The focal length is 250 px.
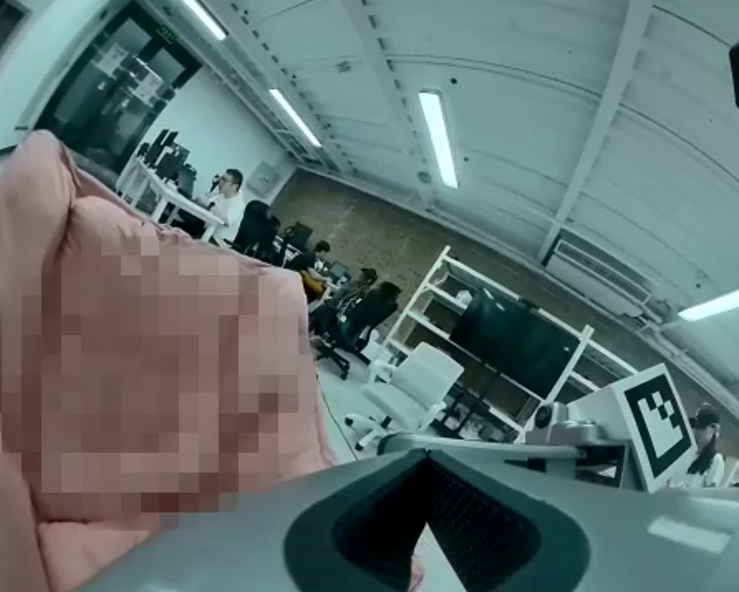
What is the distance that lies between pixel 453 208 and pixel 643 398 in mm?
4337

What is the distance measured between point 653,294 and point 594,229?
1165 millimetres

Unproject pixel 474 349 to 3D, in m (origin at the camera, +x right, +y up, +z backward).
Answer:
(1.179, -0.590, -2.601)

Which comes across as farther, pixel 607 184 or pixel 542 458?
pixel 607 184

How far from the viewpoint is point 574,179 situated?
1.758m

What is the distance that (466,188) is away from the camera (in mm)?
3348

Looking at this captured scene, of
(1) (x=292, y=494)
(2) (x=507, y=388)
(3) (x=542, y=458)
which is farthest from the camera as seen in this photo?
(2) (x=507, y=388)

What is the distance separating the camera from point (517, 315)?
8.177 ft

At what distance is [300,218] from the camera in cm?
530.4

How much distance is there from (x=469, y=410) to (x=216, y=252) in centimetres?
316.3

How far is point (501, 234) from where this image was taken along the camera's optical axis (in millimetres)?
3525

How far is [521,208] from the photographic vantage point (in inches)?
112.46

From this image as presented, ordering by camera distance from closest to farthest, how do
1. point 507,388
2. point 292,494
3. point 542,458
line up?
point 292,494 → point 542,458 → point 507,388

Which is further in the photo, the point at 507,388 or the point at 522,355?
the point at 507,388

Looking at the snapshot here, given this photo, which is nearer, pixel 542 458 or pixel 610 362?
pixel 542 458

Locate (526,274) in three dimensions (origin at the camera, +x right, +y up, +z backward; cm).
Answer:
(233.0, 38.9, -331.4)

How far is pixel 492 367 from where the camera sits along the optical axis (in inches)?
96.87

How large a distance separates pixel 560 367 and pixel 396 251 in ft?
10.102

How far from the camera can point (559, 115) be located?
149.8 centimetres

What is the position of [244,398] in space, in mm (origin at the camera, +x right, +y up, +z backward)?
(-263, -200, -478)

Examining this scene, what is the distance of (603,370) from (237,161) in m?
7.257

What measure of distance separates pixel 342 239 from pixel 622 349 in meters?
5.067

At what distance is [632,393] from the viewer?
0.087 m
